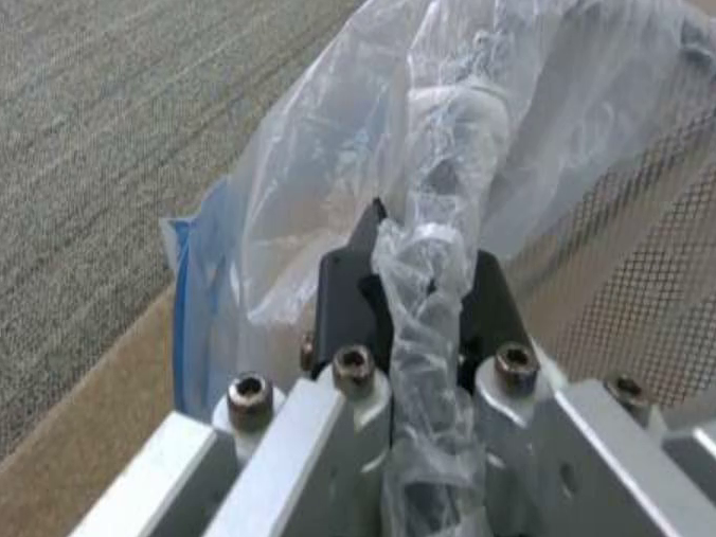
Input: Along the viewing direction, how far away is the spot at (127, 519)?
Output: 0.070 metres
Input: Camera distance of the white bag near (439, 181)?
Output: 0.115 metres
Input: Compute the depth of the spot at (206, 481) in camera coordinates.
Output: 0.081 metres
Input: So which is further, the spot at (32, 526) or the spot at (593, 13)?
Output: The spot at (32, 526)
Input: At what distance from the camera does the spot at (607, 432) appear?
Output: 0.077 metres
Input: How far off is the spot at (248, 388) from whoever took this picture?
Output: 0.097 metres
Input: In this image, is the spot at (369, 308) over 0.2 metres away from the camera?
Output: No
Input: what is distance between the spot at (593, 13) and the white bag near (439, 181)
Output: 0.066 metres
